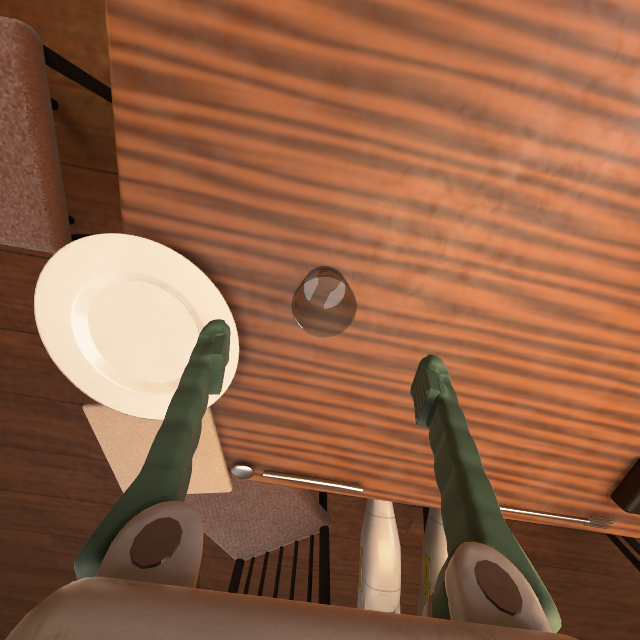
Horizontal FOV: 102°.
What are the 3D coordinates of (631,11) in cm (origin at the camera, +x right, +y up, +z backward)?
(32.2, 31.9, -26.5)

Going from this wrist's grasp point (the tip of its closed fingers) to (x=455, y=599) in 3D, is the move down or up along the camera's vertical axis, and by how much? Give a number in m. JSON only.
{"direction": "down", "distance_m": 0.036}

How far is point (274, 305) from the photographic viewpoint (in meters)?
0.38

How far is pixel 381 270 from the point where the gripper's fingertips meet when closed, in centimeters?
22.4

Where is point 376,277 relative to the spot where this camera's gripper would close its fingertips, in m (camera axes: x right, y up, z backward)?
(0.078, 0.086, -0.188)

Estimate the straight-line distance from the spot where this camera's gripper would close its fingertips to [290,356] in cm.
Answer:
24.1

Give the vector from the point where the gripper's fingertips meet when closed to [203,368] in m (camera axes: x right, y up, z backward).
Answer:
(-0.058, 0.003, 0.054)

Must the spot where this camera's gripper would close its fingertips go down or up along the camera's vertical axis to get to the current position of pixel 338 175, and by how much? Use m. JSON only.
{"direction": "up", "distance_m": 0.207}

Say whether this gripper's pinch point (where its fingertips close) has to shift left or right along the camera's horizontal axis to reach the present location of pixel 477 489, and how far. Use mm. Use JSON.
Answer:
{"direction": "right", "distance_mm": 49}

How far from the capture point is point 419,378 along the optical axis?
16.7 cm

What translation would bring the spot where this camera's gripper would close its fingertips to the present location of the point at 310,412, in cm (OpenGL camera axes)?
(-1.9, -13.4, -26.9)

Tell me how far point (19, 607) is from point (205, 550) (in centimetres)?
183.7

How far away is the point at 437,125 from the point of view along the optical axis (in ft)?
0.99

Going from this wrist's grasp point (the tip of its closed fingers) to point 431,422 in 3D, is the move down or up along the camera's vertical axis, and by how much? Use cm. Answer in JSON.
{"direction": "down", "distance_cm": 2.9}

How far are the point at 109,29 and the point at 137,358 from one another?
40.5cm

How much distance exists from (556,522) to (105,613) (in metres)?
0.80

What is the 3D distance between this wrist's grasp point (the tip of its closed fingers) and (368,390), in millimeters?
279

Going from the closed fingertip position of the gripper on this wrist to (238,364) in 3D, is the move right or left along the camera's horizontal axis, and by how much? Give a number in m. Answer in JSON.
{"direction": "left", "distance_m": 0.135}

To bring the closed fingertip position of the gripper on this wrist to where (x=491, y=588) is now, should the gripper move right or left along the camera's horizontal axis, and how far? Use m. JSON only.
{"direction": "right", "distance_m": 0.035}

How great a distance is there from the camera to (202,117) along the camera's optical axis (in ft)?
1.00
